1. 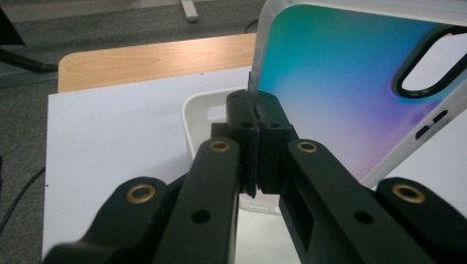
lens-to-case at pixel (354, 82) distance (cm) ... 11.4
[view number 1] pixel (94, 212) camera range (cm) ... 24.1
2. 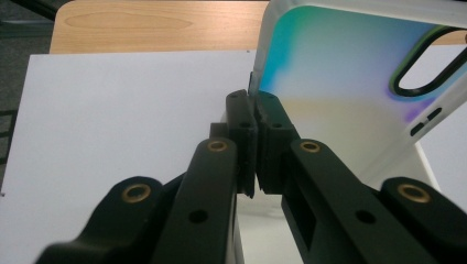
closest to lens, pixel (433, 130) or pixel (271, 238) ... pixel (271, 238)
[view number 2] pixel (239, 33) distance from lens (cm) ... 28.4
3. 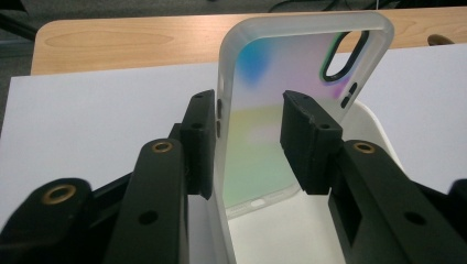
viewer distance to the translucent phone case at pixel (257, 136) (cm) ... 13.5
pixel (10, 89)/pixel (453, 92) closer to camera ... pixel (10, 89)
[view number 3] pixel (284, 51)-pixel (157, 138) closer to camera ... pixel (284, 51)
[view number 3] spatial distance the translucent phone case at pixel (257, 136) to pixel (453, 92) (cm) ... 30.7
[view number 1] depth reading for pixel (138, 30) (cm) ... 131.4
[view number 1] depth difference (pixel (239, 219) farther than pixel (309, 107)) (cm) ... 12.7
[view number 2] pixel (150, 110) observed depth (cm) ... 20.6
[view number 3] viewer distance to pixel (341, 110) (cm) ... 13.6
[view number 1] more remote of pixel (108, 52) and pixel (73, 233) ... pixel (108, 52)
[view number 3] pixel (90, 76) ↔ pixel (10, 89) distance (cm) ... 6.3
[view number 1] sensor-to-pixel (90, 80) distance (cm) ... 35.2
